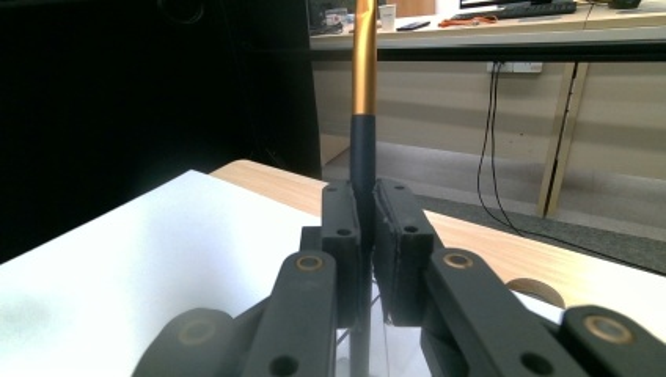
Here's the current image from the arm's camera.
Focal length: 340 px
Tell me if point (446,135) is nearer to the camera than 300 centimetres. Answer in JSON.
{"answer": true}
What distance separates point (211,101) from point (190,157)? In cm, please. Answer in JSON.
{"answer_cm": 19.7}
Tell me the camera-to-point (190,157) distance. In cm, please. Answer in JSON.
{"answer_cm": 107.9}
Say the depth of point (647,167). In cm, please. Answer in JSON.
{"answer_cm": 110.7}
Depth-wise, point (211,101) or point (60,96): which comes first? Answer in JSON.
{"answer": "point (60,96)"}
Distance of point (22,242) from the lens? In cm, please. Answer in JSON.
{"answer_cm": 77.4}
